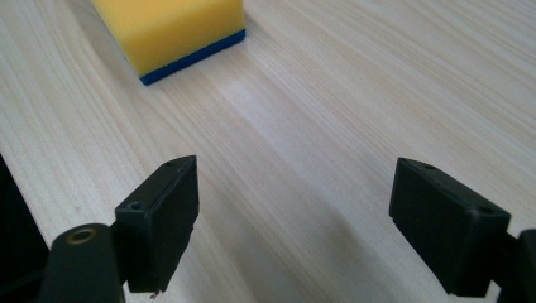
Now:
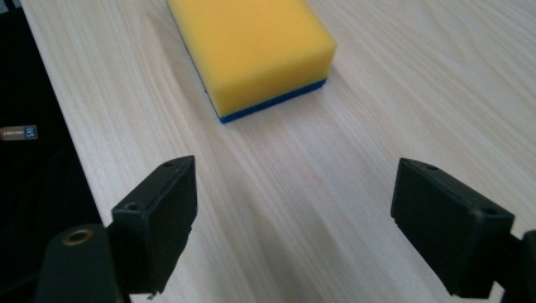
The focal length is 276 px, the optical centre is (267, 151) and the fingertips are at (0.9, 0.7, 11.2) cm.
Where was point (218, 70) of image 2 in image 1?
[120, 17]
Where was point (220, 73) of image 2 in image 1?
[124, 22]
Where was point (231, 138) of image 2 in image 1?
[159, 101]
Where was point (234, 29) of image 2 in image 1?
out of view
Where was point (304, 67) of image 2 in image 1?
[213, 14]
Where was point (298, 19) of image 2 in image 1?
out of view
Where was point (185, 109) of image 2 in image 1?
[106, 78]
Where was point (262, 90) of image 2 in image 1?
[176, 42]
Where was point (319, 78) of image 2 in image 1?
[236, 30]
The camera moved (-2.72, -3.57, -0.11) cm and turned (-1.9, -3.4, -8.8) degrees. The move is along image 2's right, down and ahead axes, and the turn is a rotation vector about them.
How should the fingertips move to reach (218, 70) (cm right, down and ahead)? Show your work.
In image 1: (120, 17)
Lens distortion: small
Without the rotation = (120, 17) rotated by (1.9, 3.4, 8.8) degrees = (160, -10)
Disparity in y = -10 - 70 = -80 px
Pixels from centre = -10 - 151 = -161 px
Depth = (focal length * move down - pixels from centre * move ahead) / disparity = (276 * (-3.57) - (-161) * (-0.11)) / (-80) = (-985.32 - 17.71) / (-80) = -1003.03 / (-80) = 12.5 cm
Right of the camera = (x - centre x) * depth / focal length = (218 - 267) * 12.5 / 276 = -2.2 cm
Down from the camera = (y - centre y) * depth / focal length = (70 - 151) * 12.5 / 276 = -3.7 cm
Offset = (right, down, depth) - fingertips = (-2.2, -3.7, 12.5) - (0.9, 0.7, 11.2) = (-3.1, -4.4, 1.3) cm
Is that point where the fingertips would close? no
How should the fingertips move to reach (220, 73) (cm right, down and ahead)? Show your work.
In image 1: (124, 22)
Lens distortion: small
Without the rotation = (124, 22) rotated by (1.9, 3.4, 8.8) degrees = (164, -5)
Disparity in y = -5 - 73 = -78 px
Pixels from centre = -5 - 151 = -156 px
Depth = (focal length * move down - pixels from centre * move ahead) / disparity = (276 * (-3.57) - (-156) * (-0.11)) / (-78) = (-985.32 - 17.16) / (-78) = -1002.48 / (-78) = 12.9 cm
Right of the camera = (x - centre x) * depth / focal length = (220 - 267) * 12.9 / 276 = -2.2 cm
Down from the camera = (y - centre y) * depth / focal length = (73 - 151) * 12.9 / 276 = -3.6 cm
Offset = (right, down, depth) - fingertips = (-2.2, -3.6, 12.9) - (0.9, 0.7, 11.2) = (-3.1, -4.3, 1.7) cm
Is that point where the fingertips would close? no
